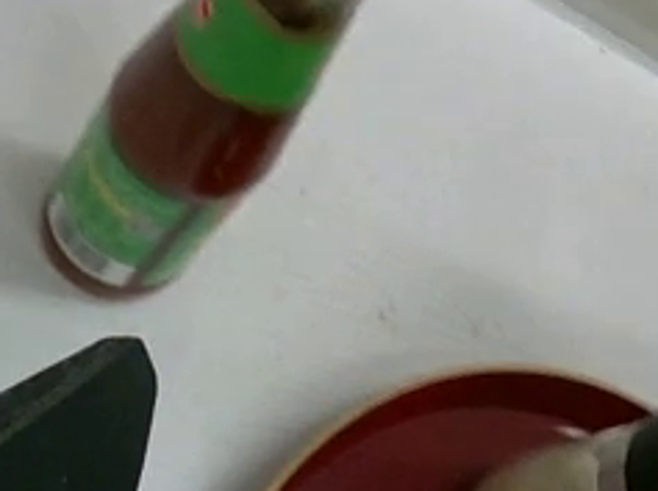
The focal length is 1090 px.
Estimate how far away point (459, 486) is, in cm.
41.9
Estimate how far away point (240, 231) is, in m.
0.417
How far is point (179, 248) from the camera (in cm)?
34.4
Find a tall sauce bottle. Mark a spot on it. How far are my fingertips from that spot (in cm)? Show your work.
Where the fingertips would meet: pixel (411, 363), depth ≈ 14.9 cm
Tall sauce bottle: pixel (204, 104), depth ≈ 28.3 cm
Ahead = object depth - fingertip depth = 28.3 - 14.9 = 13.4 cm
Right of the fingertips ≈ -5.8 cm
Down from the fingertips ≈ -5.3 cm
Distance = sqrt(ahead^2 + right^2 + down^2) = sqrt(13.4^2 + (-5.8)^2 + (-5.3)^2) = 15.5 cm
